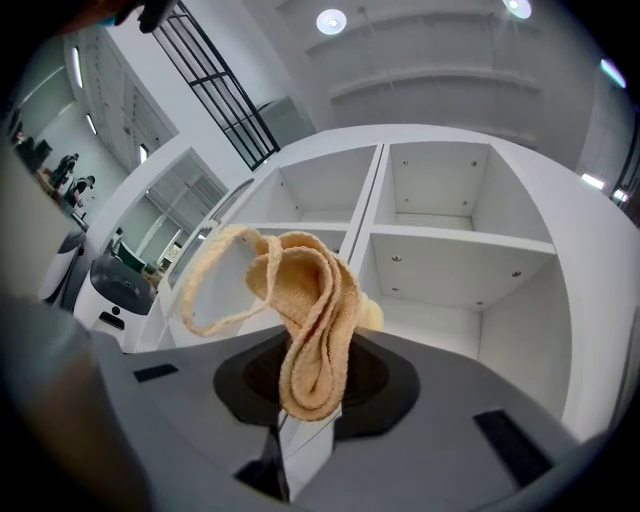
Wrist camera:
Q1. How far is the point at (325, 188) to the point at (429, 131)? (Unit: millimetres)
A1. It comes to 987 millimetres.

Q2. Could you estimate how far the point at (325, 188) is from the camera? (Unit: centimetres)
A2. Roughly 54.4 centimetres from the viewpoint.

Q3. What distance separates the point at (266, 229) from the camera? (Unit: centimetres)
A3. 30.9 centimetres or so.

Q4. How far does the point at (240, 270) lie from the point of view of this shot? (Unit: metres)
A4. 0.472 metres or so.

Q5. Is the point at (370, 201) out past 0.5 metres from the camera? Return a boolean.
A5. False

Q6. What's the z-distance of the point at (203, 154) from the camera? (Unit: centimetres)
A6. The camera is 127.4 centimetres from the point at (203, 154).

